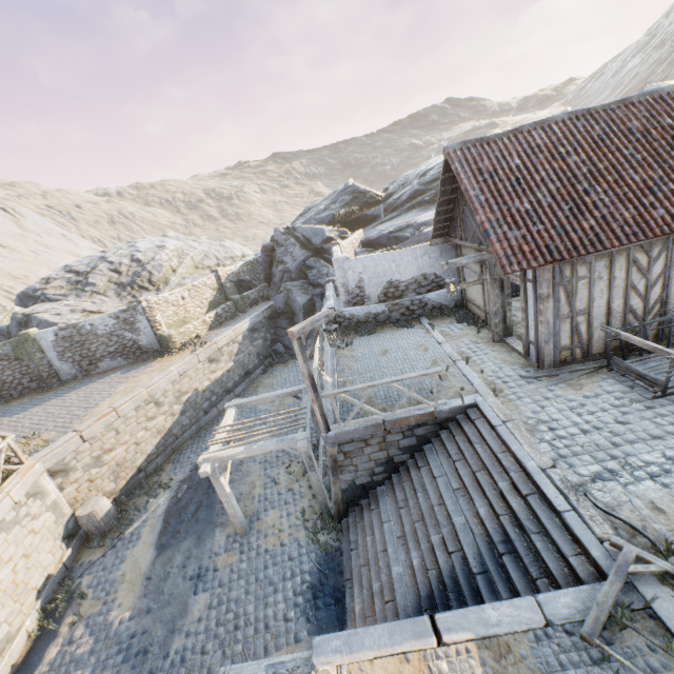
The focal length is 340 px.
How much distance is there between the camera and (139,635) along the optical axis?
8.56 meters

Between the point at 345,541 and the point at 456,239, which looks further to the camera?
the point at 456,239

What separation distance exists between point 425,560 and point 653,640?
3.77 metres

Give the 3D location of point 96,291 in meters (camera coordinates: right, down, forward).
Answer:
(-17.18, -3.27, 24.06)

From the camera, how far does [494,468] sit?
6988mm

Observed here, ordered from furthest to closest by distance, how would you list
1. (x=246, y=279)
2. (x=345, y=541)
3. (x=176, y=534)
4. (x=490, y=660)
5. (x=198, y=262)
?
(x=198, y=262)
(x=246, y=279)
(x=176, y=534)
(x=345, y=541)
(x=490, y=660)

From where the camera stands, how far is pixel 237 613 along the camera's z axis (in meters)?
8.47

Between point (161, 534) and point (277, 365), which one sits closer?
point (161, 534)

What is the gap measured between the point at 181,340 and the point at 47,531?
10470mm

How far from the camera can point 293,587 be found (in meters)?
8.72

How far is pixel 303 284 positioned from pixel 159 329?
9.05m

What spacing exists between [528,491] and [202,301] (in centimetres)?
2073

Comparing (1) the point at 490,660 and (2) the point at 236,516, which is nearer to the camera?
(1) the point at 490,660

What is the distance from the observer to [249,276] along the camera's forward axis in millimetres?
26234

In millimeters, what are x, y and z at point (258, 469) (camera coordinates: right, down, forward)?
(-3077, 5184, 13219)

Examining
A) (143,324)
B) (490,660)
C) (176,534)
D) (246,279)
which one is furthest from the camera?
(246,279)

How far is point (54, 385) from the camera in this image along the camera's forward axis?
1839cm

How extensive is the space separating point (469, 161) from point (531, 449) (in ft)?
24.4

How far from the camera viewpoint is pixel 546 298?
8180 millimetres

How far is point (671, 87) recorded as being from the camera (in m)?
9.08

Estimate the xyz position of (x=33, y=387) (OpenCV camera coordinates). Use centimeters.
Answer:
(-1674, 276, 1856)

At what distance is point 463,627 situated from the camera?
4.42m

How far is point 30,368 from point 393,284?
19757 millimetres
